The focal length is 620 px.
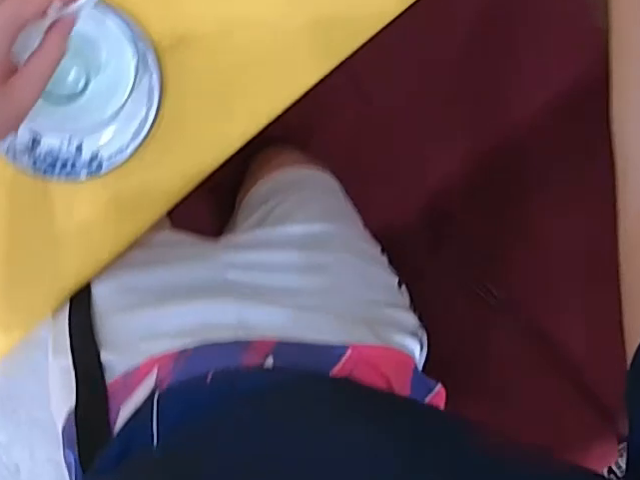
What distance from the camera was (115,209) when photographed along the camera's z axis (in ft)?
1.830

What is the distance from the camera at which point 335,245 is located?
68.1 centimetres

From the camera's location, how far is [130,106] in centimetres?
49.7

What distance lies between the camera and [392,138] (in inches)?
36.16

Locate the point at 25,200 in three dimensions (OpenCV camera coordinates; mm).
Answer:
(-272, -39, 523)

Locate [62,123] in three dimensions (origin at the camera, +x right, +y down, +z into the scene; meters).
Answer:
(-0.222, -0.104, 0.495)

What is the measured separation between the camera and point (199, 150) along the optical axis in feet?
1.819

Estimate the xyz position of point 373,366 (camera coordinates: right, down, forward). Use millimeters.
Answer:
(48, 108, 520)

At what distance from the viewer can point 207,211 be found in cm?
83.2

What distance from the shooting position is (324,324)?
57.9 centimetres

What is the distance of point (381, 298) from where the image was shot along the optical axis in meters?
0.646

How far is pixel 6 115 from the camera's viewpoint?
0.326m
